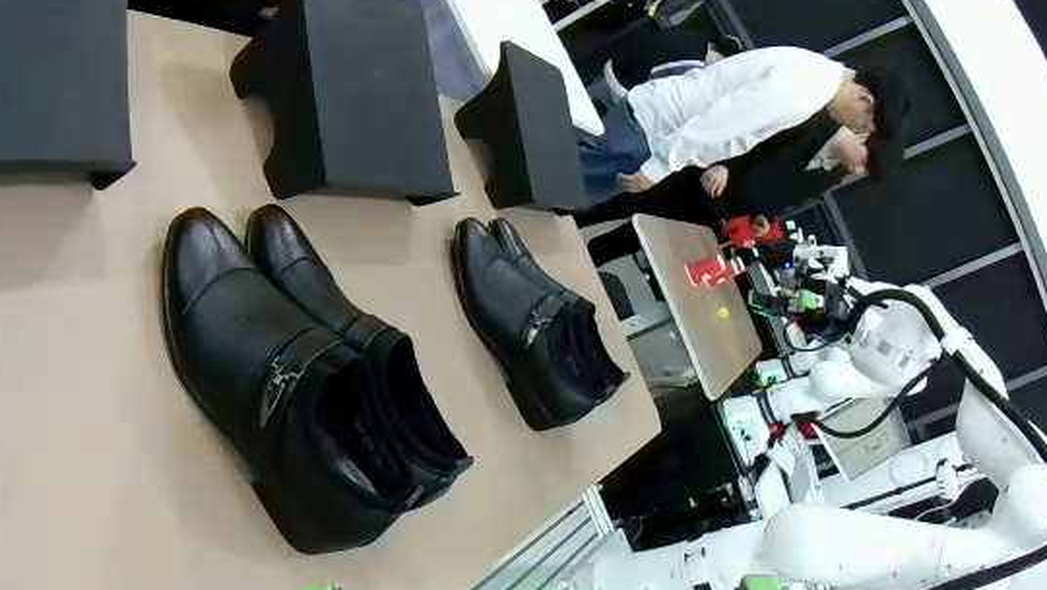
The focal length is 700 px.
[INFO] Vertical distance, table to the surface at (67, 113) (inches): 2.8
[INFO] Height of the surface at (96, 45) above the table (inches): 3.3
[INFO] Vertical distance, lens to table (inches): 15.7
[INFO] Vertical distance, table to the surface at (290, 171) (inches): 1.0
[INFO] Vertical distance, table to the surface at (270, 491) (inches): 0.8
